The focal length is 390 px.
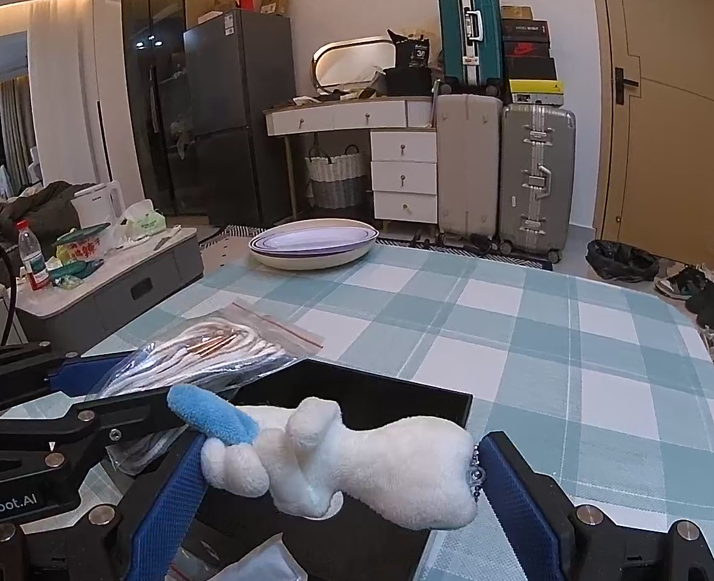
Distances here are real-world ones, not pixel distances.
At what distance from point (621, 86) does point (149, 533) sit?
7.844 ft

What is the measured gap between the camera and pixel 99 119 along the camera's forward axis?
8.511 ft

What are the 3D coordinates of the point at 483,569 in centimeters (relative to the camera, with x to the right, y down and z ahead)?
(7.1, 14.9, 16.1)

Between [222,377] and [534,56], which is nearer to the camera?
[222,377]

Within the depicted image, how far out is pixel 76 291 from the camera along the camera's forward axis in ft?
2.642

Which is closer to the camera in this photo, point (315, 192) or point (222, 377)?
point (222, 377)

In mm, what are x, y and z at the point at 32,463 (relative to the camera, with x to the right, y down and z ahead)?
(-98, 48, 76)

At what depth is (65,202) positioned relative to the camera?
1463 mm

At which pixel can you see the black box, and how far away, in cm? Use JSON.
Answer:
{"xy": [377, 404], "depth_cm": 21.3}

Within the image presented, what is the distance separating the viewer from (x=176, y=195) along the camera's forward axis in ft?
8.971

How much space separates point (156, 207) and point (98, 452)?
3328 millimetres

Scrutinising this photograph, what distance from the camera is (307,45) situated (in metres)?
2.170

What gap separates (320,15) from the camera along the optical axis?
2.028 m

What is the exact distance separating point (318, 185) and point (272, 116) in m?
0.509

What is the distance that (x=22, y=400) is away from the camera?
0.417 feet

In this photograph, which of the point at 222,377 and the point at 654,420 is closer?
the point at 222,377

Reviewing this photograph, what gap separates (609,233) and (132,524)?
2.426 meters

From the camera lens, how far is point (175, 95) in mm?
2290
